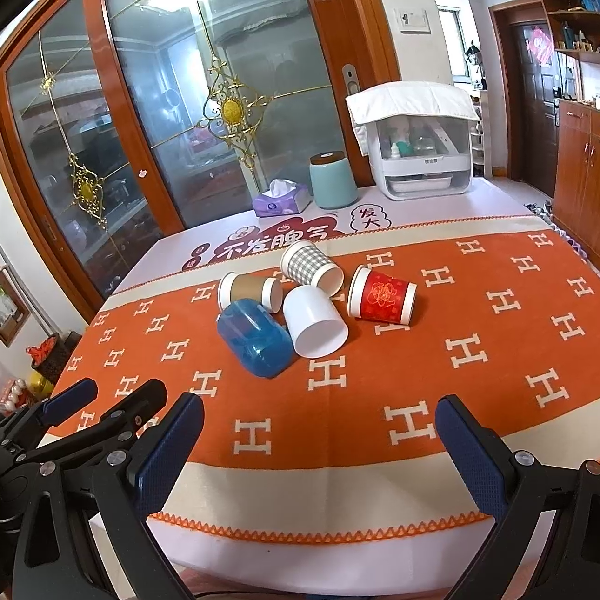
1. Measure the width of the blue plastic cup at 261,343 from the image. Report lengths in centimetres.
6.8 centimetres, roughly.
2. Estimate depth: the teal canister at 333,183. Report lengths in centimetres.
The depth is 64.4 centimetres.
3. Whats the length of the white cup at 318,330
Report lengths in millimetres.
98 millimetres.
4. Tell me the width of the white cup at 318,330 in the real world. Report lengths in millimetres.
Looks like 65 millimetres.
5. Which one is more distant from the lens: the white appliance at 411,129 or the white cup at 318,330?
The white appliance is more distant.
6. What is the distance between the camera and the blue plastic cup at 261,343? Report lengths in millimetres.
It's 336 millimetres away.
